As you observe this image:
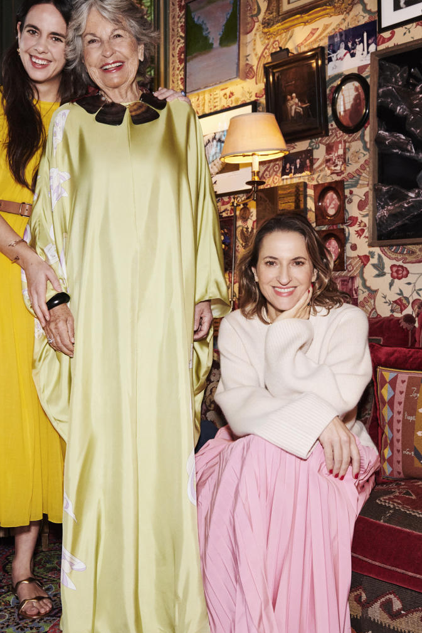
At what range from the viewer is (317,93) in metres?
3.02

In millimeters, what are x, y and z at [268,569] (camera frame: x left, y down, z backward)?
(-130, 573, -1563)

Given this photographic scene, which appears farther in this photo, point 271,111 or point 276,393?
point 271,111

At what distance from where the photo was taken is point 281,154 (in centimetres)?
312

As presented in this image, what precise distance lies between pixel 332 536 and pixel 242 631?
11.6 inches

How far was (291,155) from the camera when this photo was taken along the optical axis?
317 cm

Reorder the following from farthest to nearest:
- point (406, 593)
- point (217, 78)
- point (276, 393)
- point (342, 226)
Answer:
point (217, 78) → point (342, 226) → point (276, 393) → point (406, 593)

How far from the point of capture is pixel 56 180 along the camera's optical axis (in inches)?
70.9

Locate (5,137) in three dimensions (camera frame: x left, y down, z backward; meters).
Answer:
(0.58, -0.51, -1.97)

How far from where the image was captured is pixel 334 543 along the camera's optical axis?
1.60 meters

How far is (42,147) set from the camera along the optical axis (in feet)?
6.52

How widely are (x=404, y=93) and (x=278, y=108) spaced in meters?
0.64

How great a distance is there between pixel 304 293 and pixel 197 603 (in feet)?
2.76

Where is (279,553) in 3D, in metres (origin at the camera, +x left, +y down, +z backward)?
(-0.15, 0.54, -1.57)

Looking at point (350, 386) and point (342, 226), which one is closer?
point (350, 386)

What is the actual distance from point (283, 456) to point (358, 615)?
0.40m

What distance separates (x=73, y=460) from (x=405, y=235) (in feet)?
5.37

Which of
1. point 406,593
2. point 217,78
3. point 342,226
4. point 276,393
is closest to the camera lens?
point 406,593

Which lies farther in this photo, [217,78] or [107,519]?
[217,78]

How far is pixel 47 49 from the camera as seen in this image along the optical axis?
1.97 meters

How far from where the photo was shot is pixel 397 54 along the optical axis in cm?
275

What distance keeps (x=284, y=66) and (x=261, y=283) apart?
1.60 metres

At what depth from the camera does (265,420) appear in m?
1.67
